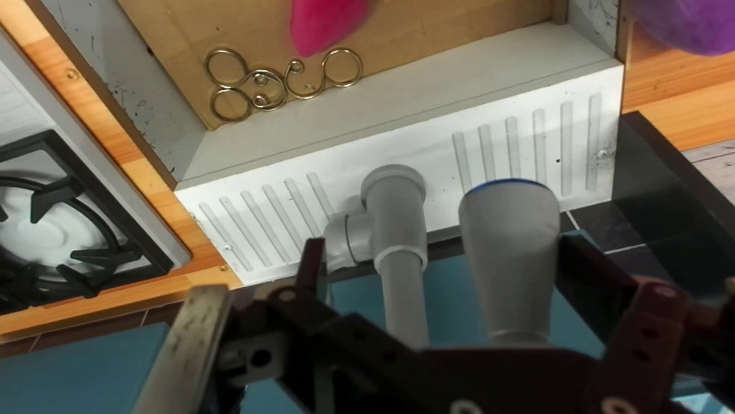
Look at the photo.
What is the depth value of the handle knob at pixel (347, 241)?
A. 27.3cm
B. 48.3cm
A. 27.3cm

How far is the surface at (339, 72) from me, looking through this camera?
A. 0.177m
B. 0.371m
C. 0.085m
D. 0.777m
B. 0.371m

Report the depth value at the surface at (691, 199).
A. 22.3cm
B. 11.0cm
A. 22.3cm

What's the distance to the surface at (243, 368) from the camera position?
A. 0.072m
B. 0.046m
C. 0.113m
C. 0.113m

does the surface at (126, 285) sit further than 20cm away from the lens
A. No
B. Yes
B. Yes

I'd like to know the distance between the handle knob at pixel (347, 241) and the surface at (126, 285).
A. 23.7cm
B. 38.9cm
A. 23.7cm

